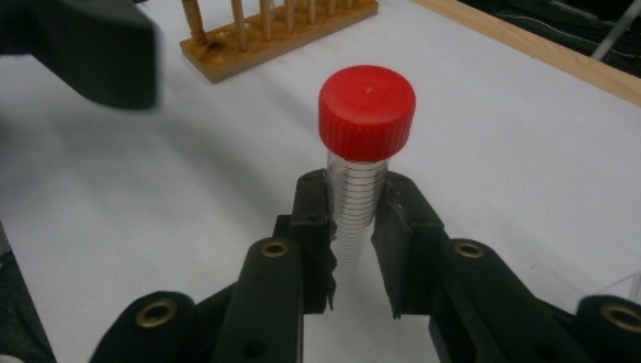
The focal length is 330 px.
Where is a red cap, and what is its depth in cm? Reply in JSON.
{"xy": [366, 100], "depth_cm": 5.6}
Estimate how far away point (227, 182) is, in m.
0.257
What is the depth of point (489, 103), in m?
0.324
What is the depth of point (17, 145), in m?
0.273
